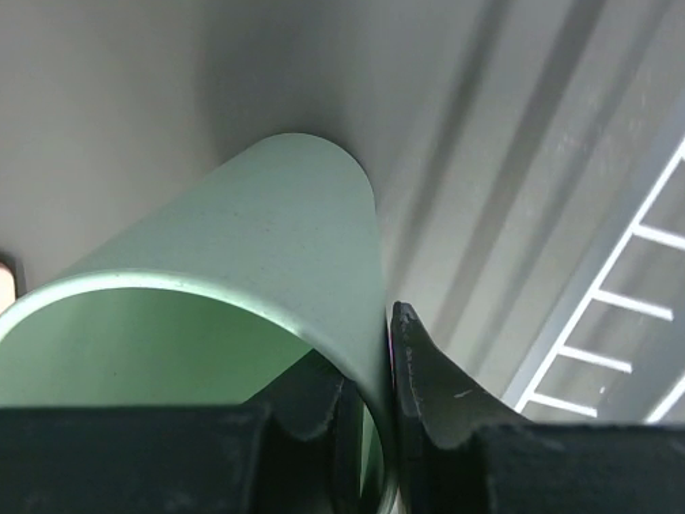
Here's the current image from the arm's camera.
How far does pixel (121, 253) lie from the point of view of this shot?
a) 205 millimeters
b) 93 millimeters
b)
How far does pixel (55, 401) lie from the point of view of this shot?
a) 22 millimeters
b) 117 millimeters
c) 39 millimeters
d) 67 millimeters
b)
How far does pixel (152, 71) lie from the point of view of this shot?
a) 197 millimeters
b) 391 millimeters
a)
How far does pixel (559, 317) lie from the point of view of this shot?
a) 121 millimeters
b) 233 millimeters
b)
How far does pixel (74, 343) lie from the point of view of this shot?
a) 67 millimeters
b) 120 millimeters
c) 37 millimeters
b)
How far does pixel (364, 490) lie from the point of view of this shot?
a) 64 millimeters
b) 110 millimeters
b)
